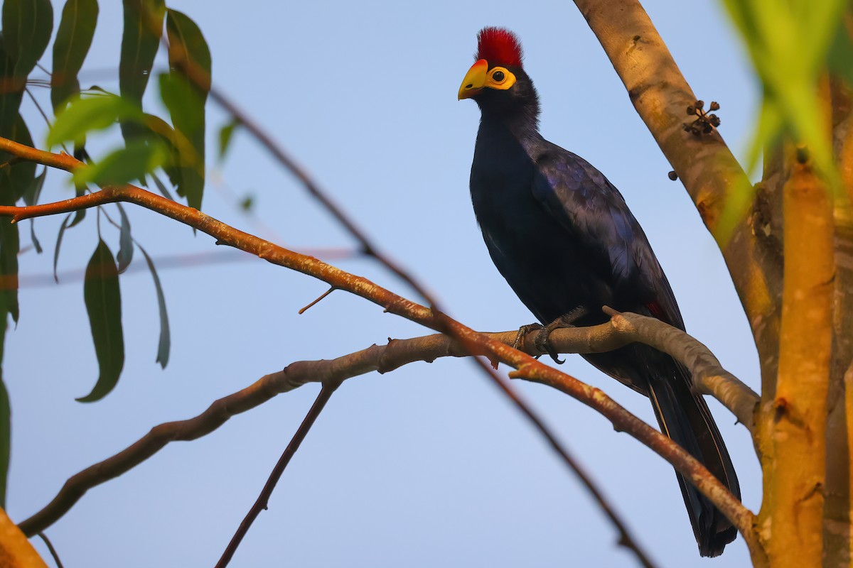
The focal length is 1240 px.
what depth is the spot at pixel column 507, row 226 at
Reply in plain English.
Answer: The spot at pixel column 507, row 226 sits 1.050m from the camera.
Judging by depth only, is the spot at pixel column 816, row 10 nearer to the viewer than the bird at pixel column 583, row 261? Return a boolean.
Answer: True
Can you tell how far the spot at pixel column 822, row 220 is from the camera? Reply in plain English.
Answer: From the lens, the spot at pixel column 822, row 220 is about 0.551m away.
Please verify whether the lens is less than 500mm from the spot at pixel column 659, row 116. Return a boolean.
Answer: False
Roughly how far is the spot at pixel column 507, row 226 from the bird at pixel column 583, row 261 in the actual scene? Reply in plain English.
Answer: In the real scene, the spot at pixel column 507, row 226 and the bird at pixel column 583, row 261 are separated by 0.073m, point to point.
